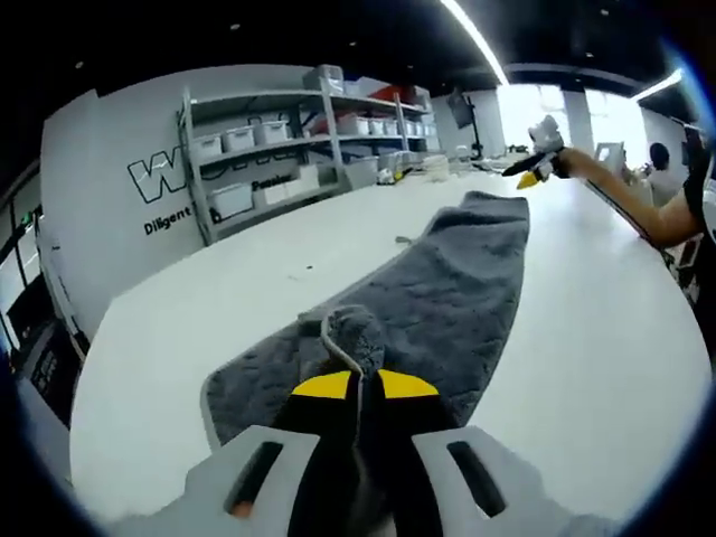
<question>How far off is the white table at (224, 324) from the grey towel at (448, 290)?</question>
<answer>Approximately 26.0 centimeters.</answer>
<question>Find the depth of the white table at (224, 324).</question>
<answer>Approximately 24.8 centimeters.</answer>
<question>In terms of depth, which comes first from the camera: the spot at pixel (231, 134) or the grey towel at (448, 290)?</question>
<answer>The grey towel at (448, 290).</answer>
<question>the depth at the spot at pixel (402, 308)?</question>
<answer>Approximately 21.9 centimeters.</answer>
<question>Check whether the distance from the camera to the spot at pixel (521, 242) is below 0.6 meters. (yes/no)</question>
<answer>Yes.</answer>
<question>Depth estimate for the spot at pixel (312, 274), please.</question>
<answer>Approximately 33.6 centimeters.</answer>
